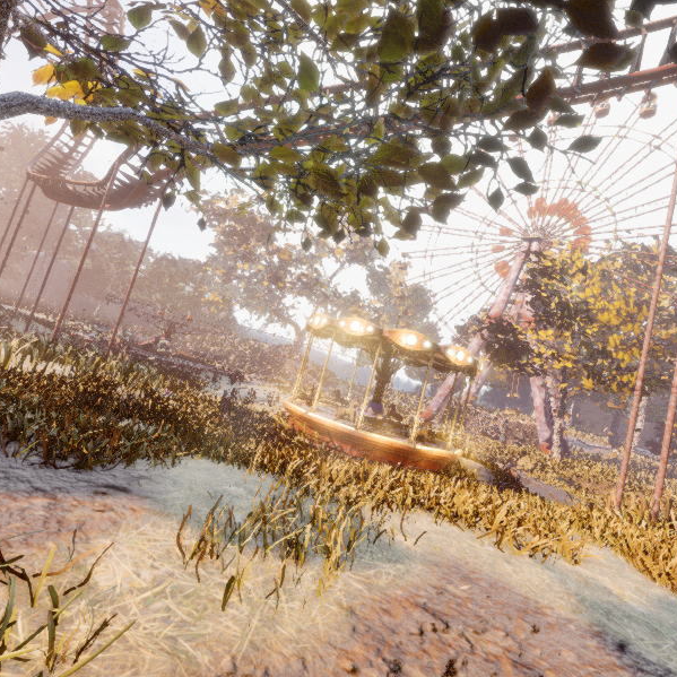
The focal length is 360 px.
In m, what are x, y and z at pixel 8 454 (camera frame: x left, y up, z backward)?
(3.49, -1.23, -3.93)

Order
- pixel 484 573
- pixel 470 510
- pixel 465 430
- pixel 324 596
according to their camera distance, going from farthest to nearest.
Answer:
pixel 465 430
pixel 470 510
pixel 484 573
pixel 324 596

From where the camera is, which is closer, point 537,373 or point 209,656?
point 209,656

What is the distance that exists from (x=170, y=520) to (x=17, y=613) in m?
1.47

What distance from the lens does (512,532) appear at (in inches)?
220

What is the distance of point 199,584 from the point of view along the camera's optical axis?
2.75 m

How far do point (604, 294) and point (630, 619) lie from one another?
257ft

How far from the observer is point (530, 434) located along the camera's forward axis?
41.9 metres

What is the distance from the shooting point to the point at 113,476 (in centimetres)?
413

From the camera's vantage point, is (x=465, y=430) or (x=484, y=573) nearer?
(x=484, y=573)

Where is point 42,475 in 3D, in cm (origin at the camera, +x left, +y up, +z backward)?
(296, -136, -371)

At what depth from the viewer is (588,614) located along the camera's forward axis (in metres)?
3.92

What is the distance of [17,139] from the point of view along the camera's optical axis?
2924 inches

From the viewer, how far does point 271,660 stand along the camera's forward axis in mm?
2243

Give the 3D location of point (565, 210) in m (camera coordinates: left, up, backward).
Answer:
(-29.87, 16.82, -46.53)

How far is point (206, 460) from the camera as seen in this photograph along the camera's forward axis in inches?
234

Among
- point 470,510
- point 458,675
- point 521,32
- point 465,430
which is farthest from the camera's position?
point 465,430

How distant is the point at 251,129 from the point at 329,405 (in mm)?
16372

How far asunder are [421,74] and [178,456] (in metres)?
5.45

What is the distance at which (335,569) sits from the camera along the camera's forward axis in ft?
10.9

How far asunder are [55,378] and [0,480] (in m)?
8.38

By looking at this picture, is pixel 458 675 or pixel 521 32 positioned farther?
pixel 458 675

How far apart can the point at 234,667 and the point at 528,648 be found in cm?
248
